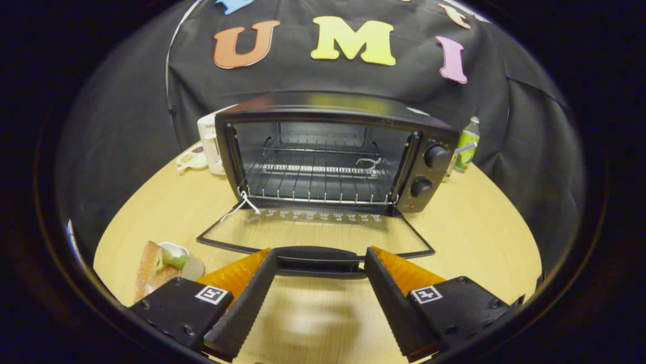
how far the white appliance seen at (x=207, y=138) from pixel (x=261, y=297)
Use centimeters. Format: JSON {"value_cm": 33.9}
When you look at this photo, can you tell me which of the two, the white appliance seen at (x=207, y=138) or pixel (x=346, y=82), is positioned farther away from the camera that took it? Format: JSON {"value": "pixel (x=346, y=82)"}
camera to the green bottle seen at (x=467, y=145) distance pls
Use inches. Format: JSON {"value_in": 11.9}
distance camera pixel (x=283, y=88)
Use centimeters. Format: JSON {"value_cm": 57.9}
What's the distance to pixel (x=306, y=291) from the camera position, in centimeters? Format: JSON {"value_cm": 17.5}
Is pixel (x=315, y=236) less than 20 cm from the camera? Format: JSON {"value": false}
